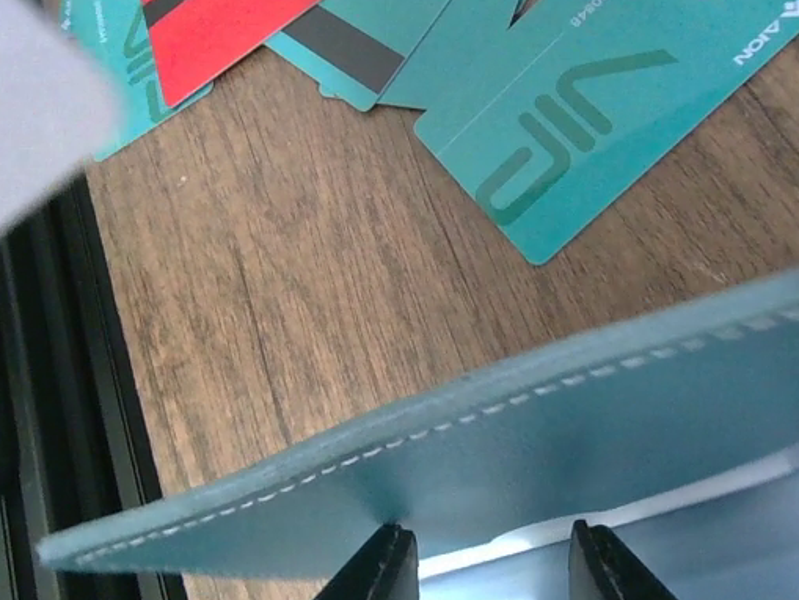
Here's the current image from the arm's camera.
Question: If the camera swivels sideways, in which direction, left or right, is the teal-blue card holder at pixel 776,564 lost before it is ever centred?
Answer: left

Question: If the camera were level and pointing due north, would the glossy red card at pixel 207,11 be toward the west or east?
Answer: west

